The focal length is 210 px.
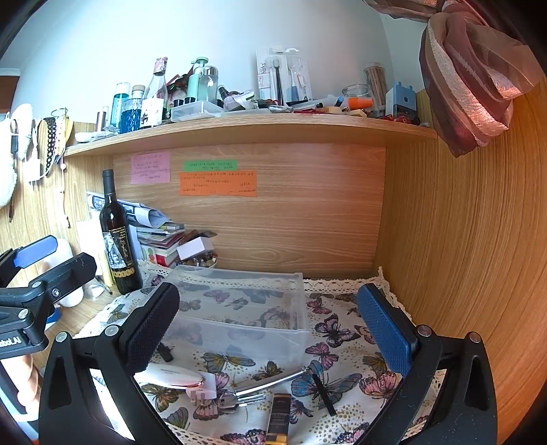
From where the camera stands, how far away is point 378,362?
23.1cm

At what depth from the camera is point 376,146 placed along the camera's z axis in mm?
438

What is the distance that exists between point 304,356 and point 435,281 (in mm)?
235

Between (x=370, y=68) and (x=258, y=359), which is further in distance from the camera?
(x=370, y=68)

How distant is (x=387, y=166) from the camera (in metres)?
0.43

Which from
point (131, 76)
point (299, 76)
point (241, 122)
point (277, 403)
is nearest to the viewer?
point (277, 403)

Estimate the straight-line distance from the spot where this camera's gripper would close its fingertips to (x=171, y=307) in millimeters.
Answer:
62

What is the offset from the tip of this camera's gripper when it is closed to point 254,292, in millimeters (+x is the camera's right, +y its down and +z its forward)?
(-33, 109, 328)

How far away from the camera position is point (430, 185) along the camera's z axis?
264mm

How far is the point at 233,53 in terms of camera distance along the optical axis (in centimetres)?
42.5

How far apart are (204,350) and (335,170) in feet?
1.50

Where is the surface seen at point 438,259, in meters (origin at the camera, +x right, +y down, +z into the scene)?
(0.255, 0.049, 0.240)

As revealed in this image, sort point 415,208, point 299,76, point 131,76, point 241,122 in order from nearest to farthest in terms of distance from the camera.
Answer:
point 241,122 → point 415,208 → point 299,76 → point 131,76

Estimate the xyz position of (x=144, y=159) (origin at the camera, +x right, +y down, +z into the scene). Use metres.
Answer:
(-0.352, -0.192, 0.506)

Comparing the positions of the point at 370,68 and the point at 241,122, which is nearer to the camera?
the point at 241,122

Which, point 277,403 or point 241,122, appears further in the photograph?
point 241,122

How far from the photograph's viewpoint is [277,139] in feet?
1.40

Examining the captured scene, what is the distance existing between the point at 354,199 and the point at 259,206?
0.768ft

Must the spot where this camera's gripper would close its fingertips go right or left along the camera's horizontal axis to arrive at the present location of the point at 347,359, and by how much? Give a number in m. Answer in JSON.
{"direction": "right", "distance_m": 0.120}

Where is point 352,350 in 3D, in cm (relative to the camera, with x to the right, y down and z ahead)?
(13.5, 19.9, 28.1)

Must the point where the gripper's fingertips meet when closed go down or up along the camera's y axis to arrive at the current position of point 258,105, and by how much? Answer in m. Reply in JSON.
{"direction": "up", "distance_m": 0.211}

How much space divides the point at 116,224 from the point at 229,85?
0.43 meters

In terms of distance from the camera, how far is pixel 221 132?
31.0 cm

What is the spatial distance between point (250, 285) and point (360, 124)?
1.302ft

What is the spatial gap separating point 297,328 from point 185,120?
0.39 meters

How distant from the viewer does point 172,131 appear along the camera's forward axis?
27.3 cm

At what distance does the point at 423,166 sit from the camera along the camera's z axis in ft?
0.92
